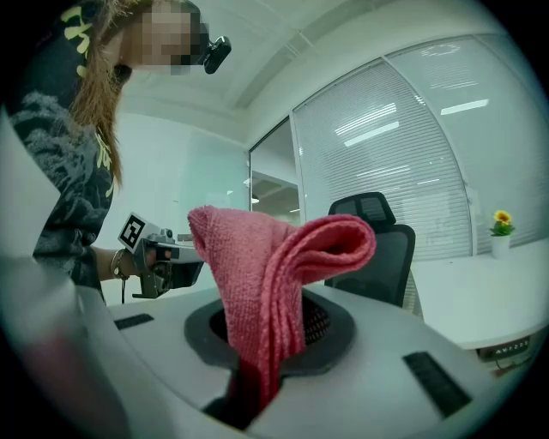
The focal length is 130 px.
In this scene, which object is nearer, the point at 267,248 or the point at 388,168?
the point at 267,248

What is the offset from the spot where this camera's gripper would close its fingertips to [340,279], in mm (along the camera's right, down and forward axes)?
(385, 311, 565)

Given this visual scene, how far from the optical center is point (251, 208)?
69.03 inches

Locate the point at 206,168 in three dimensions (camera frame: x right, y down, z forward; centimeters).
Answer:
(-85.9, -60.5, 144.5)

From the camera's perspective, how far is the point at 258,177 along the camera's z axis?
1.75 m

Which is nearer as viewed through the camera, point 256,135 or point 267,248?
point 267,248

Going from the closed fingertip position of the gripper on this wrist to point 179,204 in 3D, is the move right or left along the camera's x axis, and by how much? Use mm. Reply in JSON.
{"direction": "left", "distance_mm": 1002}

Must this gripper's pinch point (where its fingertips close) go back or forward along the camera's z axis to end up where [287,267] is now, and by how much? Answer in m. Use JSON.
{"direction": "back", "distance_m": 0.045}

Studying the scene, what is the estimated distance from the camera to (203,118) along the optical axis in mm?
1539

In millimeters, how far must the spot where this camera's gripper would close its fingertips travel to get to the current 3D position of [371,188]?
888

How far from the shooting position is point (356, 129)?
0.75m

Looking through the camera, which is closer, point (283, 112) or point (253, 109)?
point (283, 112)

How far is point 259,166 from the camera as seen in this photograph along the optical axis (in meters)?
1.75

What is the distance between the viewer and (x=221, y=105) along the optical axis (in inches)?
70.90

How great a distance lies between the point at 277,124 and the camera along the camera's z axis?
1400 millimetres

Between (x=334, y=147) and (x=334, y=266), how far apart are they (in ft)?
3.57

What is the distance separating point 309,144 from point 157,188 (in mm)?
1573

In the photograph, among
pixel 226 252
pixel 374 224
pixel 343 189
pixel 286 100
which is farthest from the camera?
pixel 286 100

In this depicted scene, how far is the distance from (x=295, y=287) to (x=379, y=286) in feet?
2.43

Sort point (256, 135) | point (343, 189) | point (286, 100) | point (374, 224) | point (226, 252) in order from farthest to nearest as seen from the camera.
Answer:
point (256, 135) > point (286, 100) > point (343, 189) > point (374, 224) > point (226, 252)

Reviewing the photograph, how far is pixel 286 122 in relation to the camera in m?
1.35

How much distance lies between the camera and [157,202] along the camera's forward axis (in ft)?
3.42

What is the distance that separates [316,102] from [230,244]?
59.98 inches

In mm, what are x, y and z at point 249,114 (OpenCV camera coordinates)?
(-473, -1855, 1957)

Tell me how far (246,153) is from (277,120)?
72.5 centimetres

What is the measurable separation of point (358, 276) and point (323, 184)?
683mm

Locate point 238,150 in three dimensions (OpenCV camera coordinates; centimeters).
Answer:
(-57.0, -101.7, 180.8)
